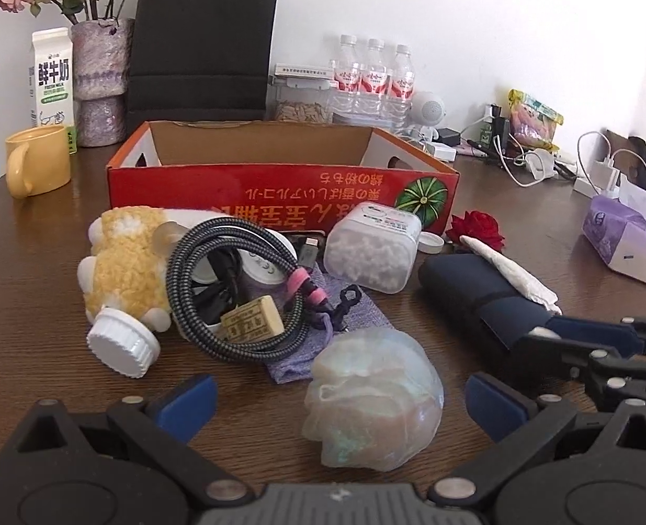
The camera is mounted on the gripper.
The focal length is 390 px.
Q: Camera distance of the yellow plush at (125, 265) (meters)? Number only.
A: 0.199
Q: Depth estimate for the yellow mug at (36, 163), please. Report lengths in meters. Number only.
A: 0.384
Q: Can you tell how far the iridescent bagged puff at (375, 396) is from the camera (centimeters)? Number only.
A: 13.8
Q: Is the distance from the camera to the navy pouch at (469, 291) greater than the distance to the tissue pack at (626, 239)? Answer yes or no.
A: No.
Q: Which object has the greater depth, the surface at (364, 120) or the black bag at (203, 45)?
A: surface at (364, 120)
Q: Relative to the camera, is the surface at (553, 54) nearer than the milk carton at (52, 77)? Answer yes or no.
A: No.
